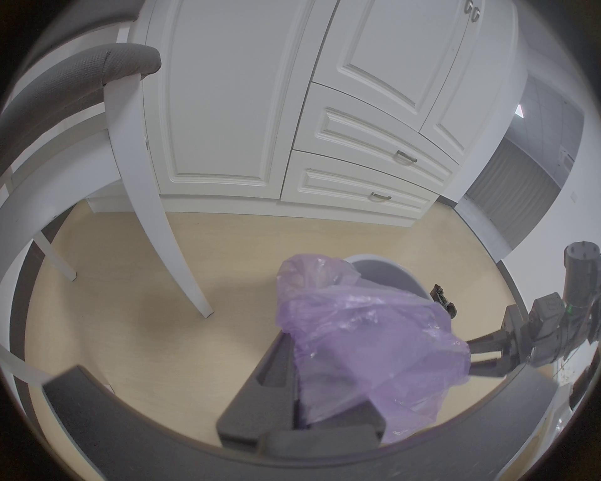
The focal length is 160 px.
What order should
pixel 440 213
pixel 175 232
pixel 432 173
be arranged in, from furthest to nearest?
pixel 440 213, pixel 432 173, pixel 175 232

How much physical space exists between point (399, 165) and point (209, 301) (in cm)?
74.2

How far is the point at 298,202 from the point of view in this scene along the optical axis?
579 mm

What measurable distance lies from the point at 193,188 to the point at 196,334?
0.411 m

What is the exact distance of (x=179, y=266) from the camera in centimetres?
17.9

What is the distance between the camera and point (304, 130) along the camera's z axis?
0.378m

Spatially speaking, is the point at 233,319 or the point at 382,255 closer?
the point at 233,319

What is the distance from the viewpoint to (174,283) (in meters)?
0.348

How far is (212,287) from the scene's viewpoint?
378 millimetres

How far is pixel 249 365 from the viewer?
286 mm

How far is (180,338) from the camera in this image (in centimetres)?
27.5

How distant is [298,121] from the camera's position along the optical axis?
360mm

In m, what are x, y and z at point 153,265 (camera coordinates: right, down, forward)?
(-0.414, 0.067, 0.357)

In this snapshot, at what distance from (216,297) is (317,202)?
1.481 feet

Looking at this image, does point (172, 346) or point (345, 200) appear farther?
point (345, 200)

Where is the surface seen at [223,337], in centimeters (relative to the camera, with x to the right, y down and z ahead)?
(-17.1, 21.6, 31.0)

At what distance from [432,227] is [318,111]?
1.173 m

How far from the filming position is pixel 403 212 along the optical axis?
2.379ft

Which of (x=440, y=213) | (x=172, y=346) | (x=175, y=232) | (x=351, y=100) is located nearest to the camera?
(x=172, y=346)

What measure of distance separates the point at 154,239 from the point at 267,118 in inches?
14.64

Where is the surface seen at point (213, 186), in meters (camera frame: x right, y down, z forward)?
(-0.266, -0.169, 0.448)

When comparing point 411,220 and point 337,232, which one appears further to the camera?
point 411,220

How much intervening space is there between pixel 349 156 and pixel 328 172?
0.081 meters
